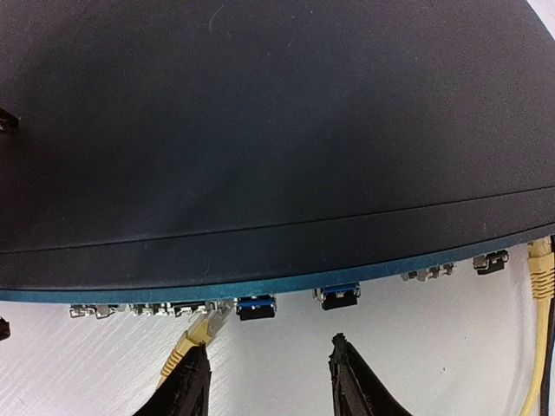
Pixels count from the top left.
1. Find the distance between point (x=311, y=52) and the camera.
Estimated at 109 mm.
2. Tell me how far into the scene point (x=62, y=46) sits, measured from the camera.
117 mm from the camera.
3. What depth does the camera see point (x=471, y=334) at?
Approximately 120 mm.
